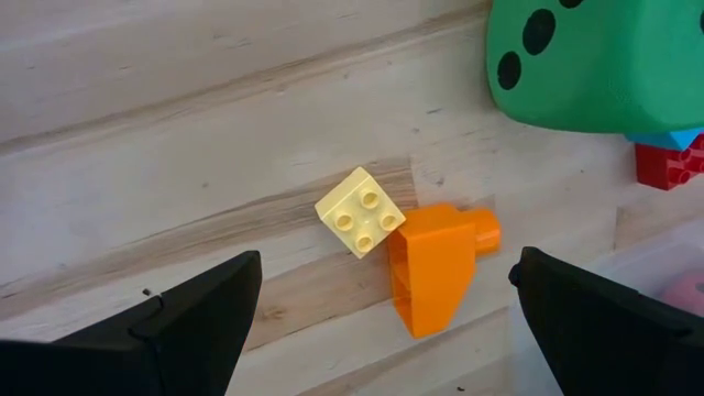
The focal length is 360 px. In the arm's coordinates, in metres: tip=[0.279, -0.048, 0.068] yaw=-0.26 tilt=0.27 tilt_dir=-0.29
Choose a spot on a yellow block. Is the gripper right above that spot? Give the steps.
Yellow block: at (358, 211)
Where the gripper would land: (341, 197)
Gap right in the picture ≈ 0.007 m
Gap up in the picture ≈ -0.007 m
Picture right, in the arm's axes = (cos(yaw), sin(yaw)) = (cos(-0.26), sin(-0.26)) = (0.966, -0.257)
Picture up, in the arm's axes = (-sin(yaw), cos(yaw)) = (0.257, 0.966)
Move = gap right · picture right + gap up · picture up = 0.007 · (0.966, -0.257) + (-0.007) · (0.257, 0.966) = (0.005, -0.009) m
Target = tip + move = (0.279, -0.048) + (0.005, -0.009) = (0.284, -0.057) m
Distance to move = √(0.005² + (-0.009)²) = 0.010 m
Lined up (within 0.02 m)? 0.010 < 0.02, so yes
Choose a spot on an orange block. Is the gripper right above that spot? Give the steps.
Orange block: at (433, 264)
Where the gripper would land: (341, 197)
Gap right in the picture ≈ 0.042 m
Gap up in the picture ≈ -0.035 m
Picture right, in the arm's axes = (cos(yaw), sin(yaw)) = (cos(-0.26), sin(-0.26)) = (0.966, -0.257)
Picture up, in the arm's axes = (-sin(yaw), cos(yaw)) = (0.257, 0.966)
Move = gap right · picture right + gap up · picture up = 0.042 · (0.966, -0.257) + (-0.035) · (0.257, 0.966) = (0.032, -0.045) m
Target = tip + move = (0.279, -0.048) + (0.032, -0.045) = (0.311, -0.093) m
Distance to move = √(0.032² + (-0.045)²) = 0.055 m
Lined up (within 0.02 m)? 0.055 ≥ 0.02, so no
